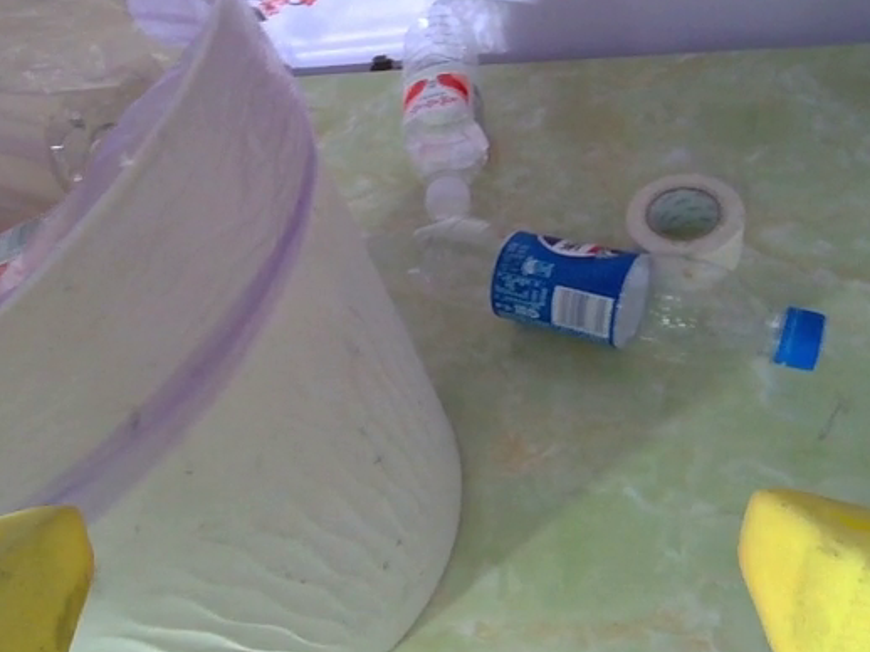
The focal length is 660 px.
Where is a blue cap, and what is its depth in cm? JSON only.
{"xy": [805, 325], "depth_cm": 32.0}
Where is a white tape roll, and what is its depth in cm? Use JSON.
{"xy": [686, 219], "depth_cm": 39.3}
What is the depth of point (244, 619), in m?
0.229
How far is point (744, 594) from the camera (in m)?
0.302
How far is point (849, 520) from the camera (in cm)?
7.9
